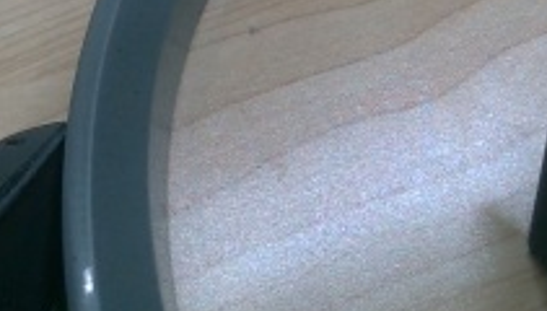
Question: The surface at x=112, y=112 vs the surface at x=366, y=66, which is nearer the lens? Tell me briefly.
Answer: The surface at x=112, y=112, it seems.

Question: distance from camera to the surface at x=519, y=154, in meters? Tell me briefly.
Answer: The camera is 0.113 m from the surface at x=519, y=154.

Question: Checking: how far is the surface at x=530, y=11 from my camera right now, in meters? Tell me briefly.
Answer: About 0.127 m.

